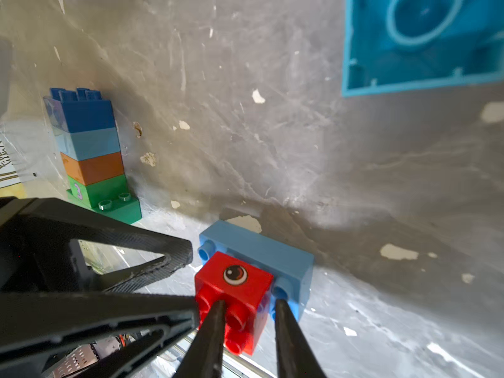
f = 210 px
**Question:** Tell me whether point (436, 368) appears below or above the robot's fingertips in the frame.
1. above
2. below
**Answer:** 2

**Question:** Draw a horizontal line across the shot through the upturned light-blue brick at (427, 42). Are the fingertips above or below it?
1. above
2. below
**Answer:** 2

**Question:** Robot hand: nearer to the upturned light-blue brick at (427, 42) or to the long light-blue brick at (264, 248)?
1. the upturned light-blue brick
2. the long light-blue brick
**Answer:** 2

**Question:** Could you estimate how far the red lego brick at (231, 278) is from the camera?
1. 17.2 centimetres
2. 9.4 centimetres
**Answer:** 2

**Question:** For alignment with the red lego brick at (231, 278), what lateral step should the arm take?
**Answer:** Left: 0.7 centimetres

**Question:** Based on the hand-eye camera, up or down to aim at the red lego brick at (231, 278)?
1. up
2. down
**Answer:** 1

